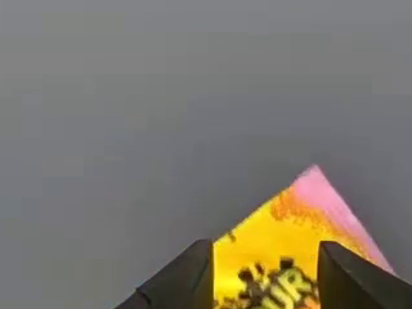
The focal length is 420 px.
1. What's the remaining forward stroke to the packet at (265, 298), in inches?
About 0.8 in along the axis.
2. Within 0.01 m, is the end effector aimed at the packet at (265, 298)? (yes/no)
No
